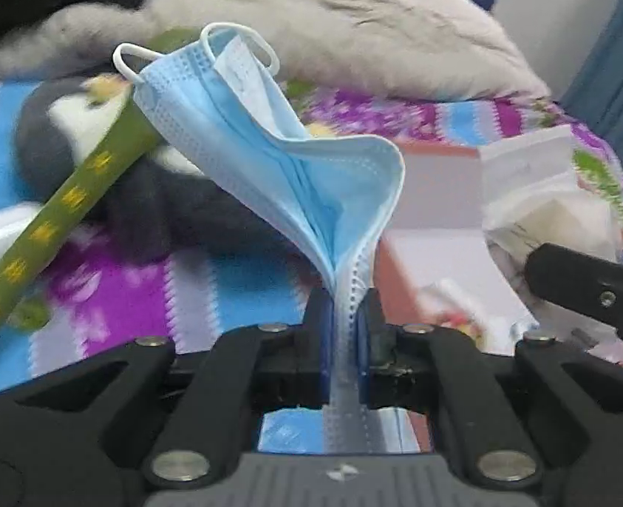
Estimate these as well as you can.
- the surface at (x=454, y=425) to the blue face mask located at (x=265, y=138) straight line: 11 centimeters
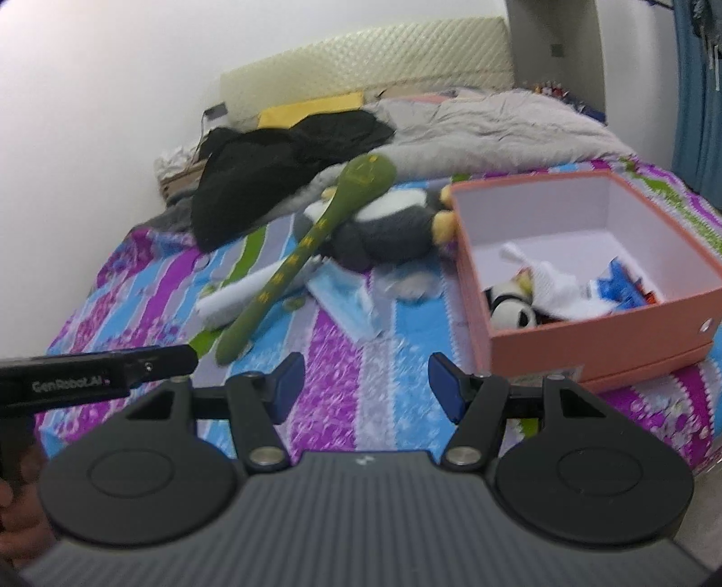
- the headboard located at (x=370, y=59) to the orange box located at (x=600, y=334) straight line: 197 centimeters
